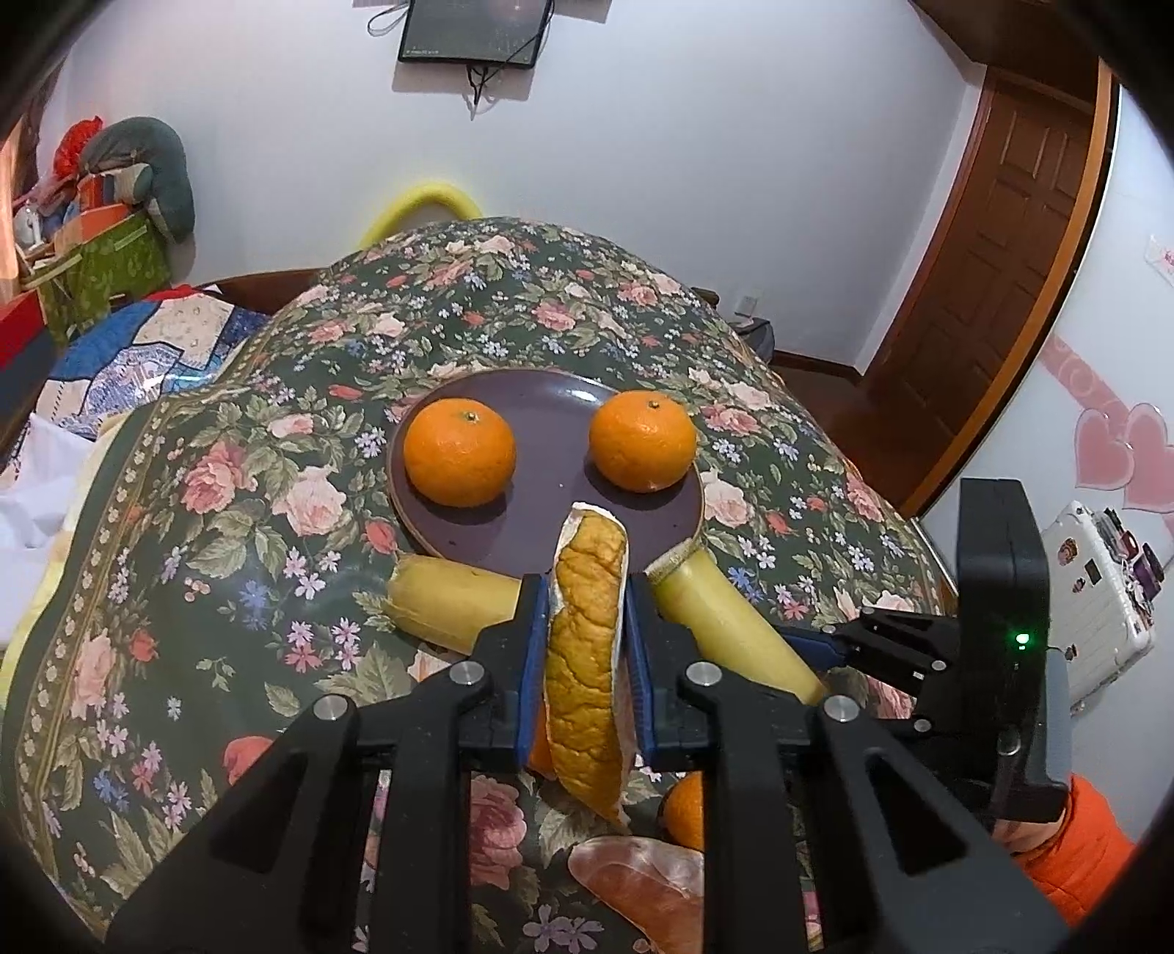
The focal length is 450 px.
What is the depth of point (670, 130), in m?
1.146
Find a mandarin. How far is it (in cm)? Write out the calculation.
Position in the image: (458, 445)
Edges: (402, 452), (515, 452)
Span in the image = 515 - 402 = 113 px
True span ~ 6.1 cm
Depth = focal length * true span / span in the image = 450 * 6.1 / 113 = 24.3 cm
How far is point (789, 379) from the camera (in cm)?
191.8
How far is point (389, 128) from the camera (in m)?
0.953
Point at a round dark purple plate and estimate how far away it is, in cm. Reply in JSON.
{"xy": [511, 534], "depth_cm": 24.4}
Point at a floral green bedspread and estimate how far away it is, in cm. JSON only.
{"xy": [238, 541], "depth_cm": 17.7}
